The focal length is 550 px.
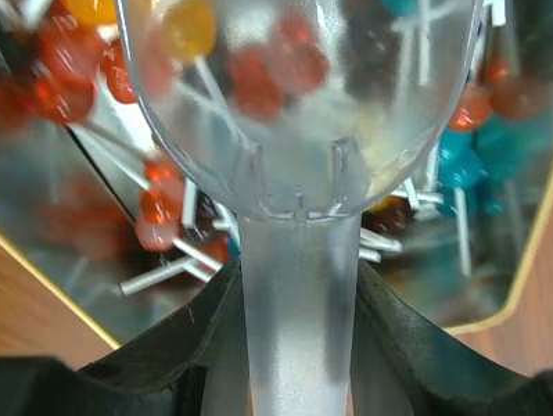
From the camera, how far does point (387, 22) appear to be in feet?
0.29

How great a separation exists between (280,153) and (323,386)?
0.188 ft

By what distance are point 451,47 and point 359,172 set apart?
28 millimetres

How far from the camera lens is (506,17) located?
0.12 metres

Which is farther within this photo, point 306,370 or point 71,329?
point 71,329

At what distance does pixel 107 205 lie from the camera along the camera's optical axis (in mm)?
165

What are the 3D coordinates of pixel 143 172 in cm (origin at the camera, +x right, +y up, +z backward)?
(-3.8, 1.0, -15.7)

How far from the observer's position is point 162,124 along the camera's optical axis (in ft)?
0.32

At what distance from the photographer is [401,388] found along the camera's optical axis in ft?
0.22

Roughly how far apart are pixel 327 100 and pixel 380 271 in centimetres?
11.2

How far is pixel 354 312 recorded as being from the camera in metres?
0.12

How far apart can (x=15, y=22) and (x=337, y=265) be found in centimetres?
8.6

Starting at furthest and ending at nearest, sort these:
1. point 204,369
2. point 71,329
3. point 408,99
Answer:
point 71,329, point 408,99, point 204,369

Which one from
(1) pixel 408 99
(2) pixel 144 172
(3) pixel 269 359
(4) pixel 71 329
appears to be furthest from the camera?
(4) pixel 71 329

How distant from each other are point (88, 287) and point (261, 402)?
0.186 ft

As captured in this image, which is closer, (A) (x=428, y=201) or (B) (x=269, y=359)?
(B) (x=269, y=359)

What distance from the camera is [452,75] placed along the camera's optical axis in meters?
0.10

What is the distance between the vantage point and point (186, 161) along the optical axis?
10.3cm

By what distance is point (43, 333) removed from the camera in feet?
0.83

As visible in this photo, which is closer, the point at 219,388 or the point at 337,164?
the point at 219,388

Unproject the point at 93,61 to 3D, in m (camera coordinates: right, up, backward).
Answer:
(-0.041, 0.033, -0.124)

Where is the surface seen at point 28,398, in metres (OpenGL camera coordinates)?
(-0.015, -0.012, -0.034)
